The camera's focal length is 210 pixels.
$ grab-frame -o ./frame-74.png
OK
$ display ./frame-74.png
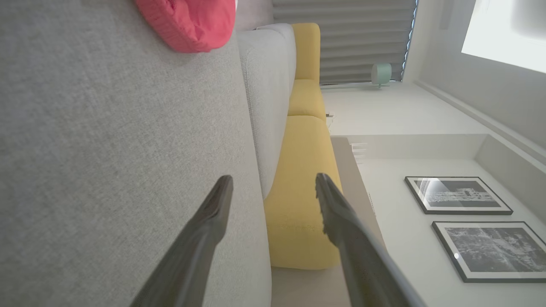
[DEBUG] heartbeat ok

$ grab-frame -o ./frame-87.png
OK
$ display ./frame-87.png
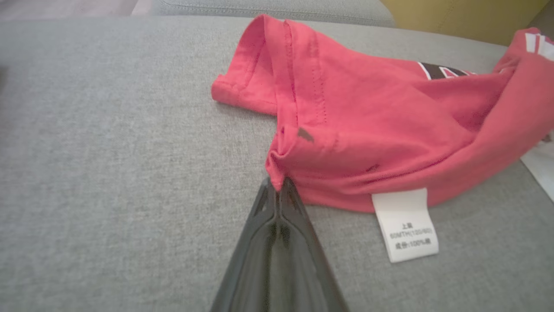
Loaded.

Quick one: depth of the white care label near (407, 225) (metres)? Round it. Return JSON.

{"result_m": 0.1}

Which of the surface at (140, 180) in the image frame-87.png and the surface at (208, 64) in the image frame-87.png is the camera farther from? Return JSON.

{"result": "surface at (208, 64) in the image frame-87.png"}

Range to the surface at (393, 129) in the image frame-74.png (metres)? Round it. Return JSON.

{"result_m": 2.1}

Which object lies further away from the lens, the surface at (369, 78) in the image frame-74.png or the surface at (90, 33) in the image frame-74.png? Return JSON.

{"result": "surface at (369, 78) in the image frame-74.png"}

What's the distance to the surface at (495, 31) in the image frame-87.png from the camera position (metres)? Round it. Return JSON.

{"result_m": 0.5}

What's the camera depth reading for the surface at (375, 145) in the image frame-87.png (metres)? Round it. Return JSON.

{"result_m": 0.1}

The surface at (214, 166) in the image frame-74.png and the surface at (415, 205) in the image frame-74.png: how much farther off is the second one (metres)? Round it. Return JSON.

{"result_m": 1.3}

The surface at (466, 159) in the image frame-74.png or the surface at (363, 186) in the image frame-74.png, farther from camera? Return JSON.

{"result": "surface at (466, 159) in the image frame-74.png"}

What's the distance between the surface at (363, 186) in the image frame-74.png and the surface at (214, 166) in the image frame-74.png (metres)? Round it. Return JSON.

{"result_m": 1.4}

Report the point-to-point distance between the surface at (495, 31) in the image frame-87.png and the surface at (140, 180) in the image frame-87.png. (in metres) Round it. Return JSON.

{"result_m": 0.8}

